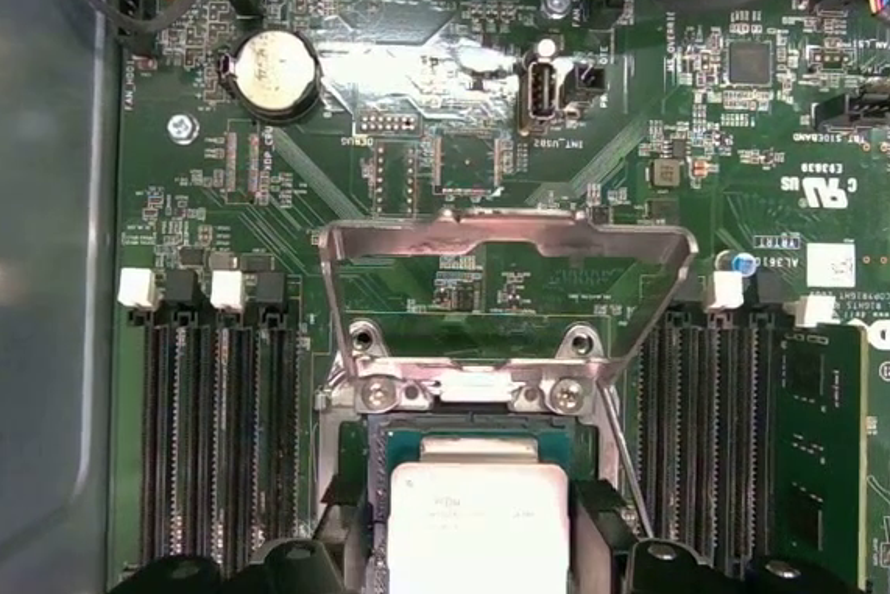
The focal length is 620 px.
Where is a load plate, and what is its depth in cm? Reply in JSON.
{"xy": [504, 243], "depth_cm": 16.0}
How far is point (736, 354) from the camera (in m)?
0.157
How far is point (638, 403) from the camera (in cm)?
15.9
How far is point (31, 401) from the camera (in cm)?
12.8
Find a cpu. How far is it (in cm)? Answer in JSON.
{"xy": [477, 529], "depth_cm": 13.1}
